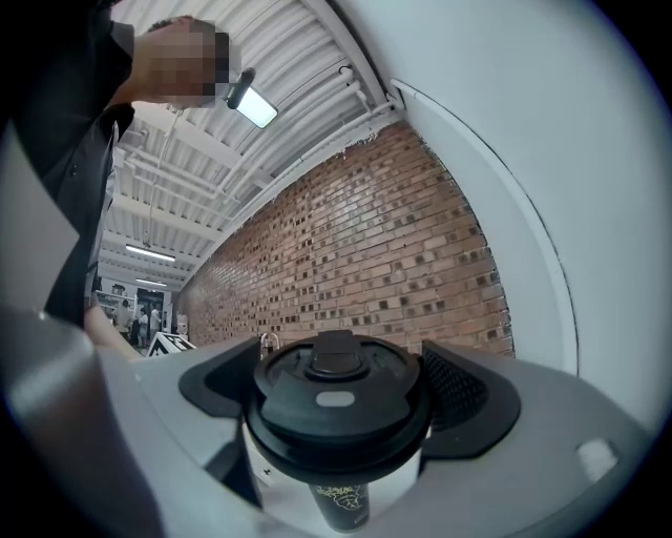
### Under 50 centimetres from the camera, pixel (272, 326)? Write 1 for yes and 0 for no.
0

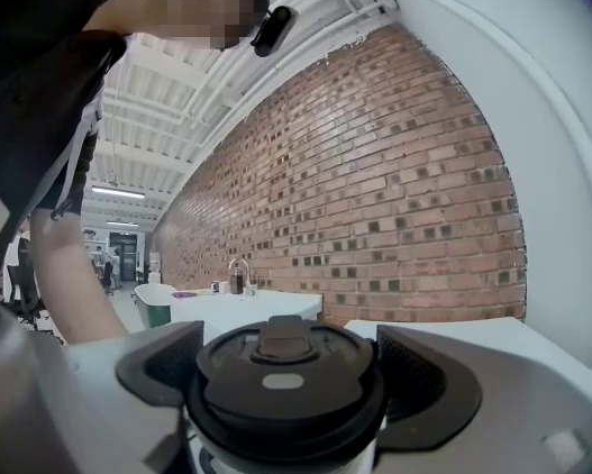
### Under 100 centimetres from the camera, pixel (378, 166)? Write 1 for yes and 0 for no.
1

